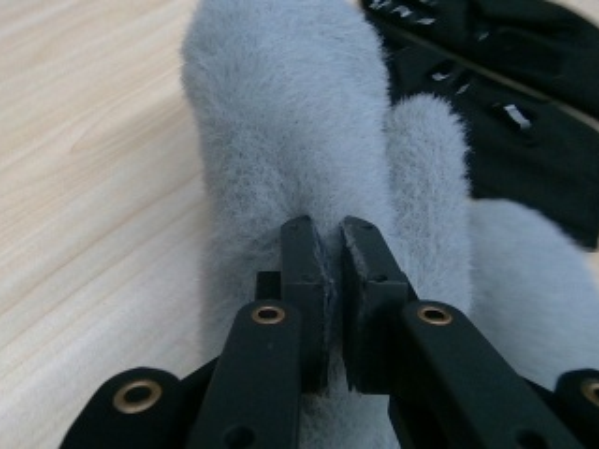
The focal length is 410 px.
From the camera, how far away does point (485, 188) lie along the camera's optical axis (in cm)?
22.4

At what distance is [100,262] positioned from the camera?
179mm

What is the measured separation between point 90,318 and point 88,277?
0.061 ft

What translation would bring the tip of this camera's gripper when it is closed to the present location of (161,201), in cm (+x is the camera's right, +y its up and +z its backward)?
(-7.5, 1.9, -8.4)

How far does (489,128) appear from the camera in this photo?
238 millimetres

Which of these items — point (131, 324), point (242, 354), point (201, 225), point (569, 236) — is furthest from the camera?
point (569, 236)

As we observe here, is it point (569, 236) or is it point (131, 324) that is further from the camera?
point (569, 236)

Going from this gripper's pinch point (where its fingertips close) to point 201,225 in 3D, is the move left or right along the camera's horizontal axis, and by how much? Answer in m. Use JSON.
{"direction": "left", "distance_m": 0.054}

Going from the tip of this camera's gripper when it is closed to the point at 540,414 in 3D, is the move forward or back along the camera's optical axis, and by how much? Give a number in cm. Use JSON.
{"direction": "back", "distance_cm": 6.5}

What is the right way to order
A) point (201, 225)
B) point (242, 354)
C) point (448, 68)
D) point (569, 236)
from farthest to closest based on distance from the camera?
point (448, 68)
point (569, 236)
point (201, 225)
point (242, 354)

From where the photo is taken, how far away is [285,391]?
0.053m

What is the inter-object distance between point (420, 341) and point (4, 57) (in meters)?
0.269

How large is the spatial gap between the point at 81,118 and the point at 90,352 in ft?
0.405

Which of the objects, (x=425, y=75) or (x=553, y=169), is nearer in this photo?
(x=553, y=169)

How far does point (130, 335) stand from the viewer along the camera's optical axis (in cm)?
16.7

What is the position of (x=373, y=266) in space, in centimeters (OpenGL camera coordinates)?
(1.5, -0.8, -8.2)

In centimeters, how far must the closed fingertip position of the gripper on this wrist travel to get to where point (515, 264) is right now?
10.3

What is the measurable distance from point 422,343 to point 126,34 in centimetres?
25.9

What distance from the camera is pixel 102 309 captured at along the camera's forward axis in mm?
170

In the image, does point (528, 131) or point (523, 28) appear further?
point (523, 28)

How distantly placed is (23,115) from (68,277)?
9.8cm

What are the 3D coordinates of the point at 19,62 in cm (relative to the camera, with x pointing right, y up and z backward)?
(-15.7, 9.1, -22.3)

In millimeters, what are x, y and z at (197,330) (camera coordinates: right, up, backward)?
(-43, -45, -172)

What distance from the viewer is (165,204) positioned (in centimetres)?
19.7

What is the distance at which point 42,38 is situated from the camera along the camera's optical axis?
23.4 centimetres

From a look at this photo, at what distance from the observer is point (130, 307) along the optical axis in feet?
0.564

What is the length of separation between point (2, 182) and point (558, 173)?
293 mm
